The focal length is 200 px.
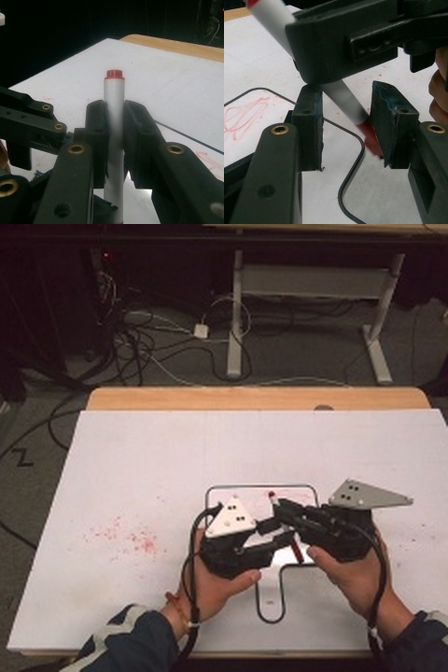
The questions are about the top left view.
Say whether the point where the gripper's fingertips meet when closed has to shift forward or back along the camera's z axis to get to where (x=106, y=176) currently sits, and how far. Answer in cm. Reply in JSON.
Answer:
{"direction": "back", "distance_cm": 2.4}

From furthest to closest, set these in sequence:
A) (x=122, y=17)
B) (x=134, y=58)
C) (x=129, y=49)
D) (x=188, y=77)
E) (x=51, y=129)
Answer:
(x=122, y=17)
(x=129, y=49)
(x=134, y=58)
(x=188, y=77)
(x=51, y=129)

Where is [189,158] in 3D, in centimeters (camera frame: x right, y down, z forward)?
(2.5, 1.5, 6.7)

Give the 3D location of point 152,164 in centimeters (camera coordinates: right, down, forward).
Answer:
(1.5, 2.0, 7.8)

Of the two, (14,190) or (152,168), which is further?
(152,168)

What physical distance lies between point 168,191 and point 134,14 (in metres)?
1.473

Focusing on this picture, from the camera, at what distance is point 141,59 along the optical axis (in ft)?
1.493

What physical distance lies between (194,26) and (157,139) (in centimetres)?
167.7

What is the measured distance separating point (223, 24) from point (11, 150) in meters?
1.969

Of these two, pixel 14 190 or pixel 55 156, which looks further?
pixel 55 156

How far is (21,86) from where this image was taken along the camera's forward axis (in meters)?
0.438

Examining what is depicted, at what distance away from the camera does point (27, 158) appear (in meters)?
0.152

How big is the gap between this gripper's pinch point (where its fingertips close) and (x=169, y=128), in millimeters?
182

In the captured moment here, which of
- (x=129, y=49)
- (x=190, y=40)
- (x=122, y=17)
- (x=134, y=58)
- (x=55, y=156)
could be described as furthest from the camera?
(x=190, y=40)

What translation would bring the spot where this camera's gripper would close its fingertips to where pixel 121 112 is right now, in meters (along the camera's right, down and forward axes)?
(0.004, -0.006, -0.019)

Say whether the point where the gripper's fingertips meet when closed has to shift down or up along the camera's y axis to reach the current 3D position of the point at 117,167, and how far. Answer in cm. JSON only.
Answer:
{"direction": "down", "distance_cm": 2.0}

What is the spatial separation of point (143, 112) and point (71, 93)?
312 millimetres

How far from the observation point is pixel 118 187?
9.7 cm

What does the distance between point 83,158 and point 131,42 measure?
0.562 metres

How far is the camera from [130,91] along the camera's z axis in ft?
1.186

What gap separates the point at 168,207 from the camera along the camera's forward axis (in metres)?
0.066

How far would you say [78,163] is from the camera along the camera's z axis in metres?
0.063

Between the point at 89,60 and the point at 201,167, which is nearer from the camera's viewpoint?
the point at 201,167

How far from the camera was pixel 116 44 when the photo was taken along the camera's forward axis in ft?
1.780

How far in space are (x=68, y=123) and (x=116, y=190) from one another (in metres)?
0.233

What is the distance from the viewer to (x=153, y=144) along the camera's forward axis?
7.6 centimetres

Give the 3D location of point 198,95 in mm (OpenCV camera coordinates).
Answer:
(134, -26, 327)
